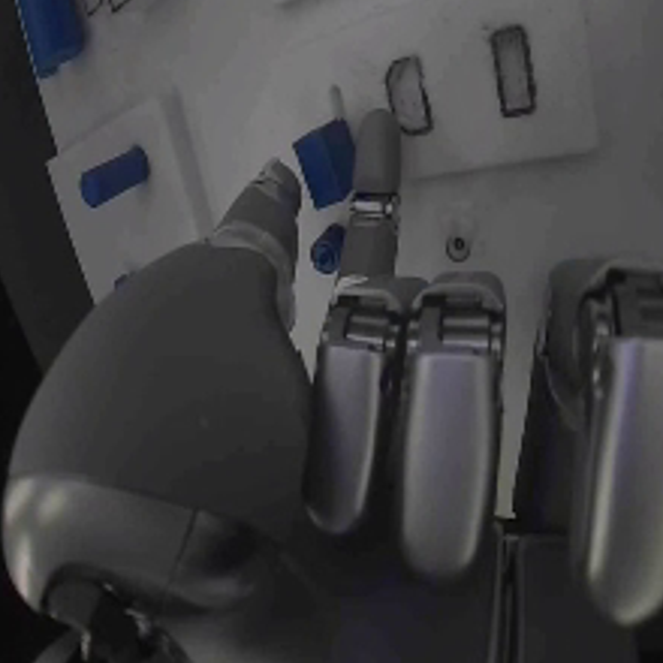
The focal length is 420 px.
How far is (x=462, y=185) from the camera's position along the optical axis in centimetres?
13.9

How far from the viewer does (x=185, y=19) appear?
0.151 metres

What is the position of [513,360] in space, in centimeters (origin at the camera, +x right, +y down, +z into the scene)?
(7.5, 1.1, 16.2)

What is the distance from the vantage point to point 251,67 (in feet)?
0.494

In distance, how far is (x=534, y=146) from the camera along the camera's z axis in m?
0.115

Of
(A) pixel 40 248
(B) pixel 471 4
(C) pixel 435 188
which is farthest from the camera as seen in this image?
(A) pixel 40 248

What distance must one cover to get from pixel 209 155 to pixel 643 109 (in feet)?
0.591

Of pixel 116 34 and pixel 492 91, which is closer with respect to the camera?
pixel 492 91

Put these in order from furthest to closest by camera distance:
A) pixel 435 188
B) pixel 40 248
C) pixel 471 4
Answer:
pixel 40 248, pixel 435 188, pixel 471 4

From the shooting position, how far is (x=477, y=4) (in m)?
0.101

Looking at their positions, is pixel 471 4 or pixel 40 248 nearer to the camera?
pixel 471 4

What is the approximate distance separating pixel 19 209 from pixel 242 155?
313mm

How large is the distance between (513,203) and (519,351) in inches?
1.99

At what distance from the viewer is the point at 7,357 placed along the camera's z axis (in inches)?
33.43

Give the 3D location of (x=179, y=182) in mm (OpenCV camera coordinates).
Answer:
(-75, -57, 184)

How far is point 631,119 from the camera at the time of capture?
10.3 cm

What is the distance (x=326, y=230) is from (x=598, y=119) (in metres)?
0.109

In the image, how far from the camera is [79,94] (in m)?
0.204

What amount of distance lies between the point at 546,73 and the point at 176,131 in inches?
6.29

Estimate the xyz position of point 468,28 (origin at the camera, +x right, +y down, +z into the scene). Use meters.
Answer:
(0.044, -0.072, 0.106)

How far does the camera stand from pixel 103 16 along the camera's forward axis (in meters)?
0.169
